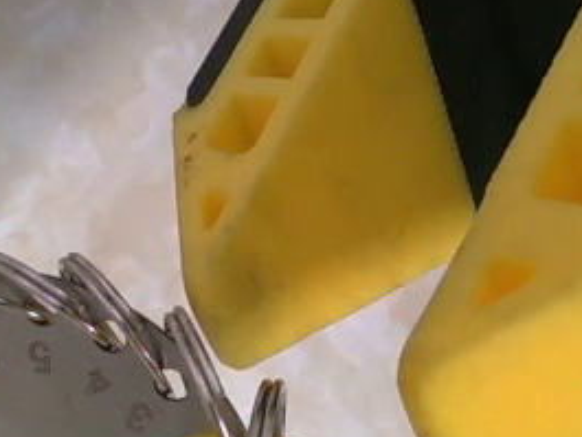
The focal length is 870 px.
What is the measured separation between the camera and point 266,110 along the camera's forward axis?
12.1 centimetres

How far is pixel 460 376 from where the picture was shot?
0.270 feet

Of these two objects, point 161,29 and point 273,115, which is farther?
point 161,29

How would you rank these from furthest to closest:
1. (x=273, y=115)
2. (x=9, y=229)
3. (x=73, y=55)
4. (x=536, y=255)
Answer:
(x=73, y=55), (x=9, y=229), (x=273, y=115), (x=536, y=255)

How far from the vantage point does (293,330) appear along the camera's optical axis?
0.394 feet

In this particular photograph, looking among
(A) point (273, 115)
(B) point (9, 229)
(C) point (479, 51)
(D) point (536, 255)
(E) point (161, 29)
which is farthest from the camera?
(E) point (161, 29)

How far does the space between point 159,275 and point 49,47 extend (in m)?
0.075

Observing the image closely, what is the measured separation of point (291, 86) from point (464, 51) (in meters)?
0.038

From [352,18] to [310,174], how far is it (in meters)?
0.023

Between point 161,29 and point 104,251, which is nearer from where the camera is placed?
point 104,251

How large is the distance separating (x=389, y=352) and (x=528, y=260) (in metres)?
0.210

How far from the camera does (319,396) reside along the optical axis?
10.50 inches

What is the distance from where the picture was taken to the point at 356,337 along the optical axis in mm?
283

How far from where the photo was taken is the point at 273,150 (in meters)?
0.113

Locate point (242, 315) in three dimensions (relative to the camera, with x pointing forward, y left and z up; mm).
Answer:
(112, 6, -12)

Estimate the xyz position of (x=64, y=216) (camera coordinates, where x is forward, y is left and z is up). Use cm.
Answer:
(23.7, 6.3, 0.1)

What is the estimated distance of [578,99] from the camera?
0.288 feet

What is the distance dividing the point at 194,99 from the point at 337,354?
0.161m

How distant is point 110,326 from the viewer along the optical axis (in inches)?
3.90

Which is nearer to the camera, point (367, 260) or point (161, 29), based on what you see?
point (367, 260)

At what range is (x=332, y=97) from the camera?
0.393 feet

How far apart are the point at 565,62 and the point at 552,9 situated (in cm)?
5.4

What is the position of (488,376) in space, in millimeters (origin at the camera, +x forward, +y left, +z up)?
(82, -18, -15)
